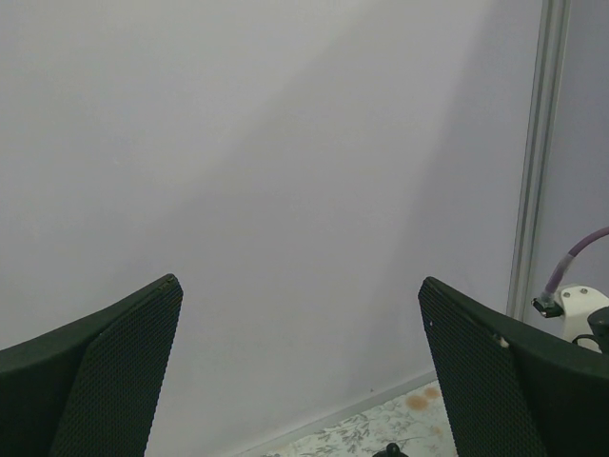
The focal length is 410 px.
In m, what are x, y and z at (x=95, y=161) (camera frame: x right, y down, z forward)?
(-0.241, -0.077, 0.473)

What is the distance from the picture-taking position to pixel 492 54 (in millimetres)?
673

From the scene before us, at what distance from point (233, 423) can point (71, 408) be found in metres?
0.646

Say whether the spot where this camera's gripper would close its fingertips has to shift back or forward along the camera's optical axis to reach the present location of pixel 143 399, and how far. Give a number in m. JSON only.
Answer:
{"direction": "back", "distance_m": 0.036}

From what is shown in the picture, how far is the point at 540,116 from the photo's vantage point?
2.434 ft

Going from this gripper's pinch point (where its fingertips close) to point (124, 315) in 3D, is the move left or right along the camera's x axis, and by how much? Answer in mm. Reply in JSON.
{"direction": "left", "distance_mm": 44}

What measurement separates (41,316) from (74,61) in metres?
0.299

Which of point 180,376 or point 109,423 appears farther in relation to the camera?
point 180,376

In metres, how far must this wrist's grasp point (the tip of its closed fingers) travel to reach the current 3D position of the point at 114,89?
0.419

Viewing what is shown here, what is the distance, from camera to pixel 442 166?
695mm

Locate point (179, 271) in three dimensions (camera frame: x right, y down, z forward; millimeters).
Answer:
(-168, 58, 550)

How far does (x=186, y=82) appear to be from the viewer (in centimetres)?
49.1

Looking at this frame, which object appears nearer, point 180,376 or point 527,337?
point 527,337

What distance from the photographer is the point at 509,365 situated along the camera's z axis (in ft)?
0.281

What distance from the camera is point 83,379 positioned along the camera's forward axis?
0.270ft

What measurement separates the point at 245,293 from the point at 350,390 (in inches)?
12.05

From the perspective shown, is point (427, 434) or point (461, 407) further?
point (427, 434)

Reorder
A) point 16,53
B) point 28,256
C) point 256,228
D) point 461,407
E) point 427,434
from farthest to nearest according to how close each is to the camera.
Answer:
point 427,434 > point 256,228 > point 28,256 > point 16,53 > point 461,407

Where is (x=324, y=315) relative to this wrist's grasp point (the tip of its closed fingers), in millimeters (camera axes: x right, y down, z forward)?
(33, 124, 525)

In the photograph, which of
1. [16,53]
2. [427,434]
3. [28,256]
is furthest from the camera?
[427,434]

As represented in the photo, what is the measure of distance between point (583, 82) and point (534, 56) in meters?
0.093

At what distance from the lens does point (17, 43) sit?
41.7 cm

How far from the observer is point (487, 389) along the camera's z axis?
0.096 m

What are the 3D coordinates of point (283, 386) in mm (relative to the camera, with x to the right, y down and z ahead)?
(-36, 263, 678)

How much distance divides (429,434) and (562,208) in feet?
1.562

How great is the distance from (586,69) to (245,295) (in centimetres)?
66.7

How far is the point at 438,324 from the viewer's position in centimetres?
13.0
